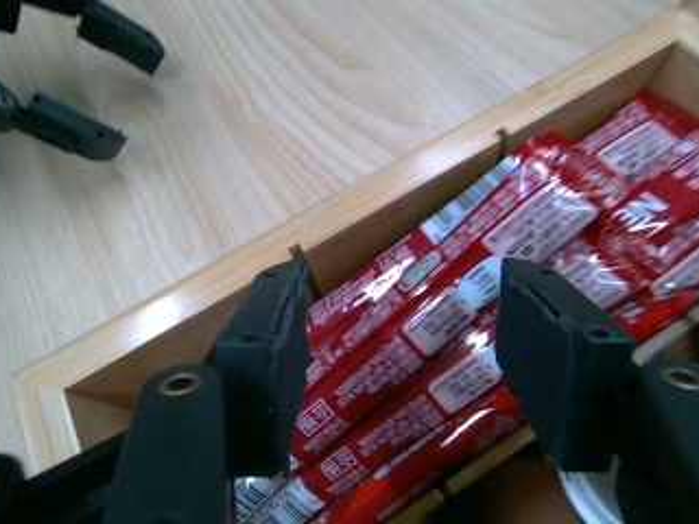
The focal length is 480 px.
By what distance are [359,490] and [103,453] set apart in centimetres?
7.6

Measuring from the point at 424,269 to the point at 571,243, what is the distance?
0.038m

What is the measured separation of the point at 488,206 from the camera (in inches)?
5.01

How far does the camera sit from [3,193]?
25.3 centimetres

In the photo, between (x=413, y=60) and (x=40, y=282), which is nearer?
(x=40, y=282)

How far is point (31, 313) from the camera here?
0.218 metres

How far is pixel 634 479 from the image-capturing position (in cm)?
6.5

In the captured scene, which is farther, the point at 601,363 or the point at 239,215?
the point at 239,215

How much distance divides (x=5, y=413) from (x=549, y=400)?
0.710 ft

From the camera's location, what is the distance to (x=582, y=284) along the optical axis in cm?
11.6

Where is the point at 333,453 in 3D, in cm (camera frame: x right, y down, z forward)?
(-0.4, 5.0, 12.4)

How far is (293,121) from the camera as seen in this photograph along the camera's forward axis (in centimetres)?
25.0

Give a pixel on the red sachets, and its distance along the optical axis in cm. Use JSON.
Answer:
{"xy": [470, 317], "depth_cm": 11.8}

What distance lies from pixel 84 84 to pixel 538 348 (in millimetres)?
303

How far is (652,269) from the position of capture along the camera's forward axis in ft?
0.378

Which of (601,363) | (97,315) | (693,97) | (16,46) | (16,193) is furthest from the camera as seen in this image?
(16,46)

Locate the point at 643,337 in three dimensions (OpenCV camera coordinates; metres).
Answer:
(0.070, 0.018, 0.110)

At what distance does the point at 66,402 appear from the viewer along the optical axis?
118mm
